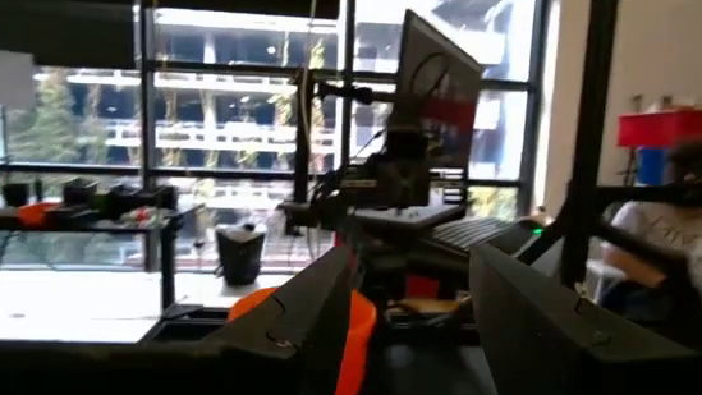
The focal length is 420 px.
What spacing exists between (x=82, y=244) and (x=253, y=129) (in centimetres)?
165.8

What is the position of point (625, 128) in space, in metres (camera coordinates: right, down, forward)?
(1.673, -0.420, 2.457)

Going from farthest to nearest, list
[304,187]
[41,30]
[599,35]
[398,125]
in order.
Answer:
[41,30], [304,187], [599,35], [398,125]

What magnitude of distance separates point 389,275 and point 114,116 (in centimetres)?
335.2

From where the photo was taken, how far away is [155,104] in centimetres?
337.0

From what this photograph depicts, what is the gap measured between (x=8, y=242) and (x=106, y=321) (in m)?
1.462

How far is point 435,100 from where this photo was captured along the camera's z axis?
1123mm

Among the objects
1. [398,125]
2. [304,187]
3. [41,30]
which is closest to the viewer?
[398,125]

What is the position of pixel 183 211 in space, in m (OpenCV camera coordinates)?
(-0.912, 0.077, 2.271)

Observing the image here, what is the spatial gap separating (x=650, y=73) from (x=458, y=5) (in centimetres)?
155.2

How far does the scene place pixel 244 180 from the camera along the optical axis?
3.517 metres

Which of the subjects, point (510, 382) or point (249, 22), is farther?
point (249, 22)

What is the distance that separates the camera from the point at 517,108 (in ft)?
11.596

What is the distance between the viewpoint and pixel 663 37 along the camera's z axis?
9.466 ft

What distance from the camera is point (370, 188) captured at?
57.8 cm

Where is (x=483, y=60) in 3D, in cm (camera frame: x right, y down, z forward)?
(114.6, -117.9, 352.3)

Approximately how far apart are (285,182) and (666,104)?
8.889 ft

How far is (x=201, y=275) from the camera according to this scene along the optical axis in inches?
132.36

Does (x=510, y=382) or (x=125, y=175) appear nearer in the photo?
(x=510, y=382)

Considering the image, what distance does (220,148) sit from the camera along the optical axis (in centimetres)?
347.2

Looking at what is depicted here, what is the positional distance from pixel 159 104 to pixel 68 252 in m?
1.400

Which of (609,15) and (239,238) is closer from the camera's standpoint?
(609,15)

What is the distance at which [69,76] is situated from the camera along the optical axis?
10.568ft
